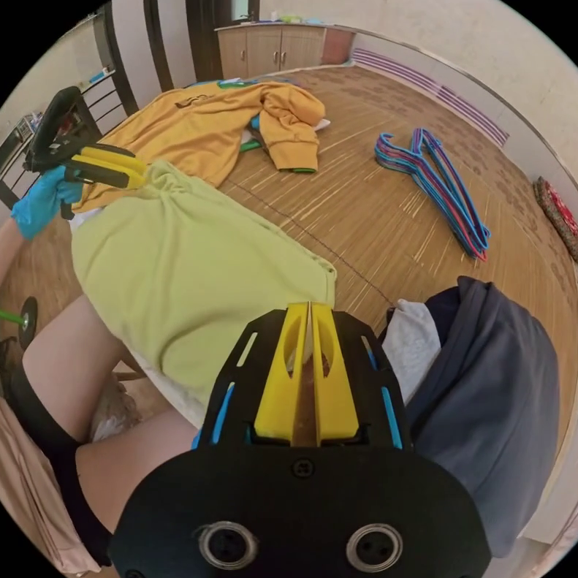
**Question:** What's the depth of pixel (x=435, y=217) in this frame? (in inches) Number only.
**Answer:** 14.8

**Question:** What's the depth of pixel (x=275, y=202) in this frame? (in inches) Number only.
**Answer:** 13.8

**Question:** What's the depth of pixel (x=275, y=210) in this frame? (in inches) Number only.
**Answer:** 13.5

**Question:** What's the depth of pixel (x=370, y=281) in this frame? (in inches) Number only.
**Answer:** 12.0

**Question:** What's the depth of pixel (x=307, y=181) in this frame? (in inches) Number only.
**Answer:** 14.8

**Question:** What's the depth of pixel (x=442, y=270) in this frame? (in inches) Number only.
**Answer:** 12.9

